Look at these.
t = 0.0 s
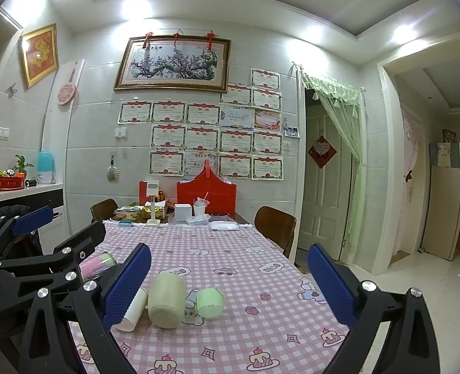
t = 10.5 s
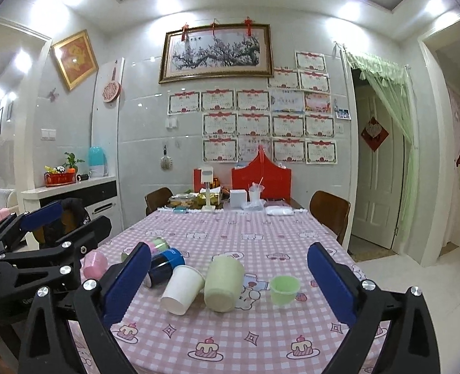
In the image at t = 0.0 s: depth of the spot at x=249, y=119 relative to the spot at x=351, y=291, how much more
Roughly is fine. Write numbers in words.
one hundred fifty centimetres
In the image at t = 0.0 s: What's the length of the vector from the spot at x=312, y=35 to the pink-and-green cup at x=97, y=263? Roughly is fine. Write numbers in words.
two hundred forty-two centimetres
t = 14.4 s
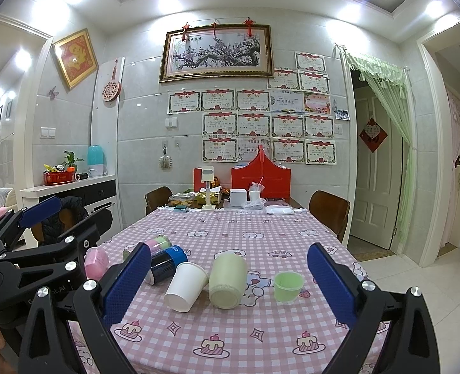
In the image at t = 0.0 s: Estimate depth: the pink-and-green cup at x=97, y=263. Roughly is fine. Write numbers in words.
thirty-eight centimetres
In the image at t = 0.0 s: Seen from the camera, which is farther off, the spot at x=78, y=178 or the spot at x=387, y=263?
the spot at x=387, y=263
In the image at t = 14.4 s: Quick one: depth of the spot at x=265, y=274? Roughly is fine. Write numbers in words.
forty-five centimetres
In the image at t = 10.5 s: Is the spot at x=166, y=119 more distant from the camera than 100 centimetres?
yes
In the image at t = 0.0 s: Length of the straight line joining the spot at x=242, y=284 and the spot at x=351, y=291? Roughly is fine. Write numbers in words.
forty-six centimetres
